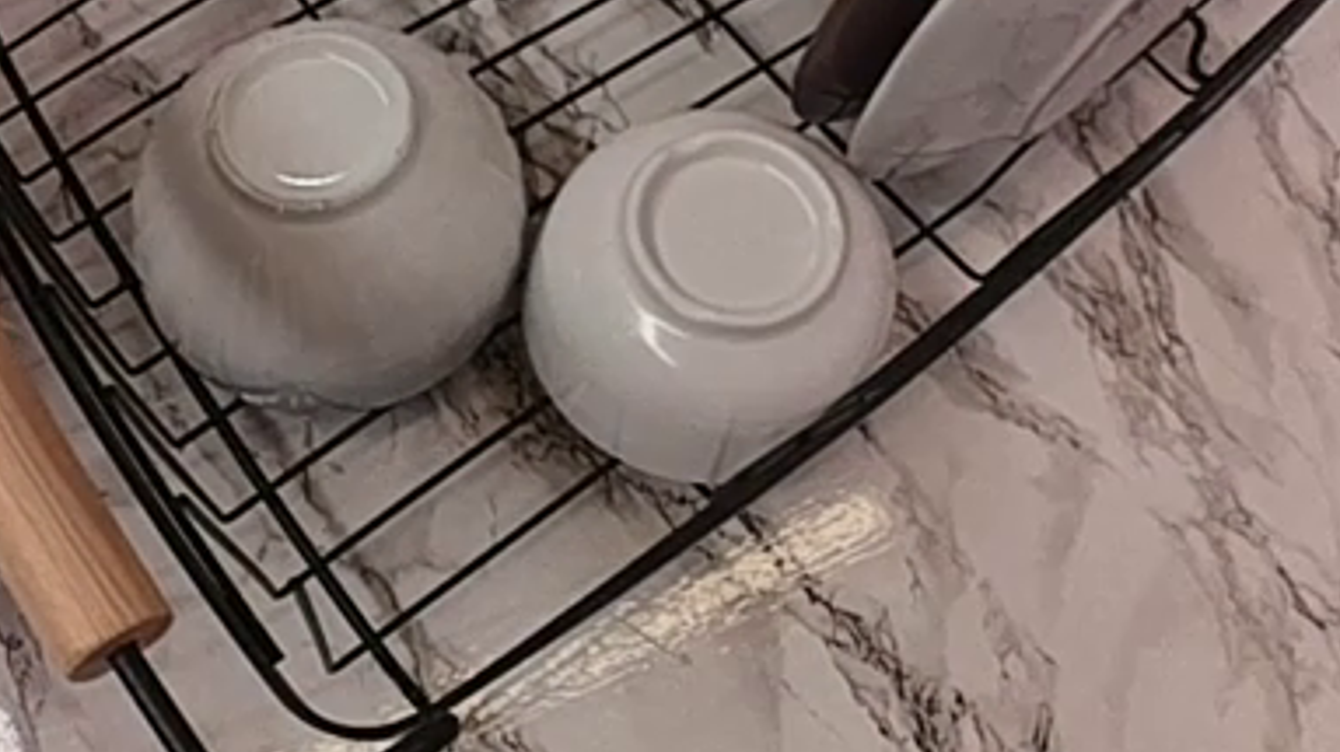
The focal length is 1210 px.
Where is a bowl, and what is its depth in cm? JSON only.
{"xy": [327, 211], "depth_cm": 29.7}
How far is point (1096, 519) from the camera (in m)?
0.37
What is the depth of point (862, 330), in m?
0.32
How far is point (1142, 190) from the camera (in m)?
0.43
